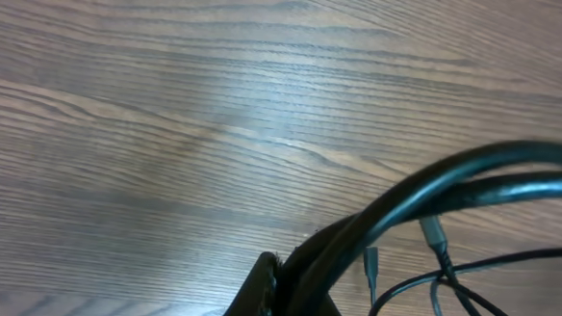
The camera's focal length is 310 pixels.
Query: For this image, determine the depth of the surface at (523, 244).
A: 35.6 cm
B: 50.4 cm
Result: A
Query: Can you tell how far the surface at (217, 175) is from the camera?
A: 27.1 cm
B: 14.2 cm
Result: A
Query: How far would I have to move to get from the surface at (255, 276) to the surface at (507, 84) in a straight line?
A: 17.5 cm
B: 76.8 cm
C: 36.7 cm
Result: C
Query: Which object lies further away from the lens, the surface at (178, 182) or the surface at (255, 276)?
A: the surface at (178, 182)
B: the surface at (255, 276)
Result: A
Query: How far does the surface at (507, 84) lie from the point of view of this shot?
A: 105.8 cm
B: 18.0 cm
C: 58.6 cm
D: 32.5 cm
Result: D
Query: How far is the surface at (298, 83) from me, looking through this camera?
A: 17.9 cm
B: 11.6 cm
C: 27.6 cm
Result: C
